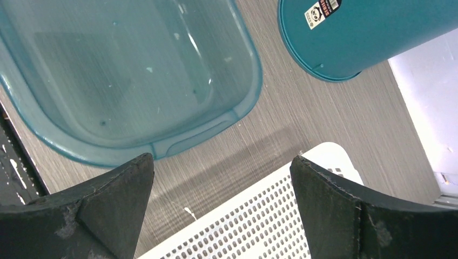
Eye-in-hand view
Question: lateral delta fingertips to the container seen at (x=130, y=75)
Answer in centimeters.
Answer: 14.0 left

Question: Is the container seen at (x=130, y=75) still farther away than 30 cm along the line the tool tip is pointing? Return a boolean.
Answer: False

